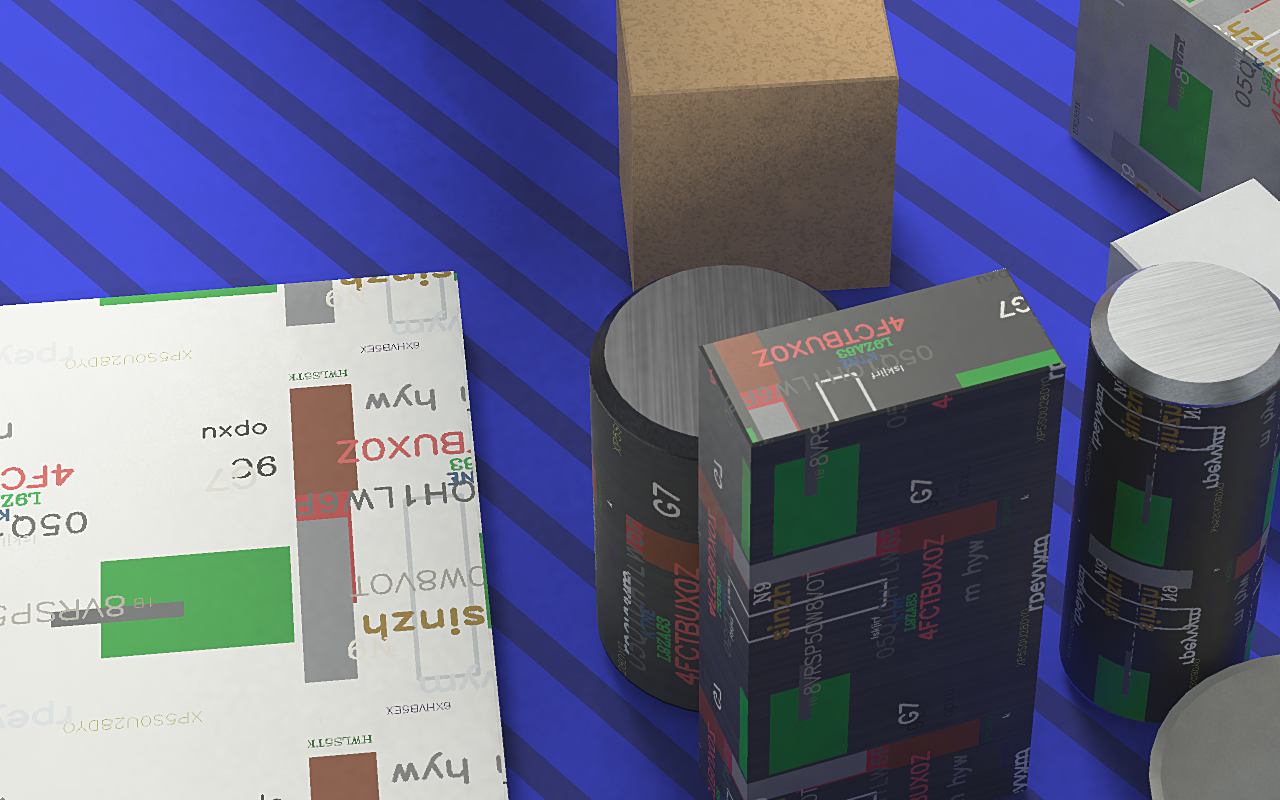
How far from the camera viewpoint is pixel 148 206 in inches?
48.59

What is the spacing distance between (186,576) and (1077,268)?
0.30 m

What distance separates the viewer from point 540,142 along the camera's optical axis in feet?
4.11

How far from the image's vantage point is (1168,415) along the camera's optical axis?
988 millimetres

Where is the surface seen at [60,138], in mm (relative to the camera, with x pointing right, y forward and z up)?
(-188, 1258, 85)

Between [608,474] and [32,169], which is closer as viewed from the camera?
[608,474]

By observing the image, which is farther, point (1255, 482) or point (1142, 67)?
point (1142, 67)

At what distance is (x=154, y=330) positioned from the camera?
3.815 ft

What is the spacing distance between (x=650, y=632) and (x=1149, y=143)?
0.861 ft

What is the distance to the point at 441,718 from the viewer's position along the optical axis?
41.53 inches

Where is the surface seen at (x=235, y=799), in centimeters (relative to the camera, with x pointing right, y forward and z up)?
(-10.8, 103.6, -10.7)

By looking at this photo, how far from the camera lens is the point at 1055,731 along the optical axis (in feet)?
3.54

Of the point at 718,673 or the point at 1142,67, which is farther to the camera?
the point at 1142,67

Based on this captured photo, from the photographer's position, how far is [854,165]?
1.17 metres

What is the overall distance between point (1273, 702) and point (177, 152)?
1.338ft

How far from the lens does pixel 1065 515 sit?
3.724 ft

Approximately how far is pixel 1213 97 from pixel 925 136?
112 millimetres

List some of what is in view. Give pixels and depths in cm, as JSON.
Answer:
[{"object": "can", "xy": [1171, 485], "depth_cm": 100.6}]
